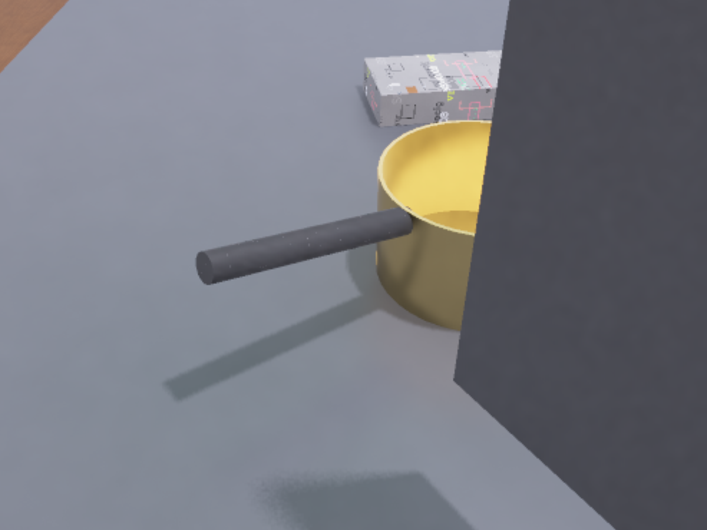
The box at (432, 88) lies at a distance from the spot at (656, 467) of about 0.594 m.
Between the spot at (329, 224) and the spot at (155, 12), the distance is 0.670 m.
Along the camera's viewing axis, the spot at (155, 12) is 1.140 m out.
As the crow flies, the spot at (382, 225) to the spot at (88, 168) is 0.363 m.
The box at (432, 88) sits 0.910 m from the camera.
